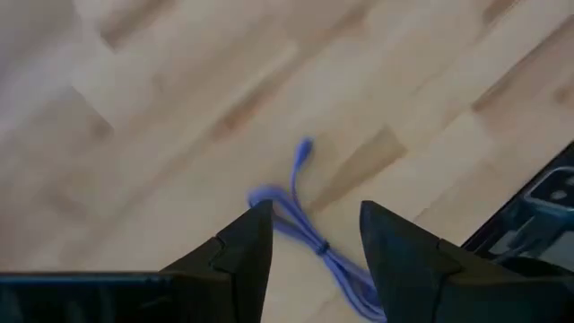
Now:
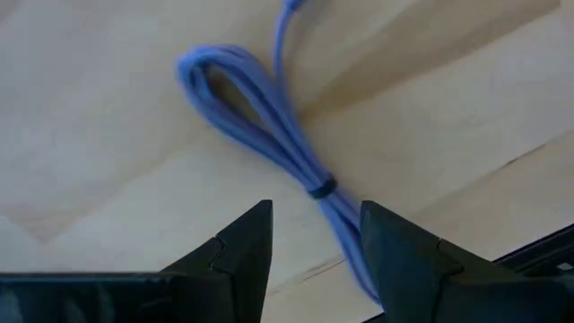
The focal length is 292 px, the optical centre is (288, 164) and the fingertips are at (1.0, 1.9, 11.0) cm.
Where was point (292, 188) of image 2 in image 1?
[306, 252]
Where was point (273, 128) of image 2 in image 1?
[292, 219]
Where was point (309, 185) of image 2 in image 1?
[316, 247]
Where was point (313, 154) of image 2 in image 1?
[314, 229]
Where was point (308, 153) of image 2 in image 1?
[312, 229]
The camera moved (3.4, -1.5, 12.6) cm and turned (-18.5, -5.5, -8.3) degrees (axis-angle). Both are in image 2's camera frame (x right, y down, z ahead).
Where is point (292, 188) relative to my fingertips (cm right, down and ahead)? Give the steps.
In image 1: (306, 252)
Lens distortion: small
Without the rotation = (306, 252) rotated by (18.5, 5.5, 8.3) degrees = (327, 159)
Shift in x = 327 - 292 = 35 px
Pixels from centre = 327 - 288 = 39 px
Depth = (focal length * move right - pixels from centre * move ahead) / shift = (292 * 3.4 - 39 * 12.6) / 35 = (992.8 - 491.4) / 35 = 501.4 / 35 = 14.3 cm
Right of the camera = (x - centre x) * depth / focal length = (292 - 288) * 14.3 / 292 = 0.2 cm
Down from the camera = (y - centre y) * depth / focal length = (188 - 164) * 14.3 / 292 = 1.2 cm
Offset = (right, down, depth) - fingertips = (0.2, 1.2, 14.3) - (1.0, 1.9, 11.0) = (-0.8, -0.7, 3.3) cm
Between the fingers? no
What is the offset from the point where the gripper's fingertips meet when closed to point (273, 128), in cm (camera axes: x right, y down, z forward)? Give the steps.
In image 1: (292, 219)
Lens distortion: small
Without the rotation = (292, 219) rotated by (18.5, 5.5, 8.3) degrees = (319, 126)
Shift in x = 319 - 273 = 46 px
Pixels from centre = 319 - 288 = 31 px
Depth = (focal length * move right - pixels from centre * move ahead) / shift = (292 * 3.4 - 31 * 12.6) / 46 = (992.8 - 390.6) / 46 = 602.2 / 46 = 13.1 cm
Right of the camera = (x - centre x) * depth / focal length = (273 - 288) * 13.1 / 292 = -0.7 cm
Down from the camera = (y - centre y) * depth / focal length = (128 - 164) * 13.1 / 292 = -1.6 cm
Offset = (right, down, depth) - fingertips = (-0.7, -1.6, 13.1) - (1.0, 1.9, 11.0) = (-1.7, -3.5, 2.1) cm
Between the fingers? no
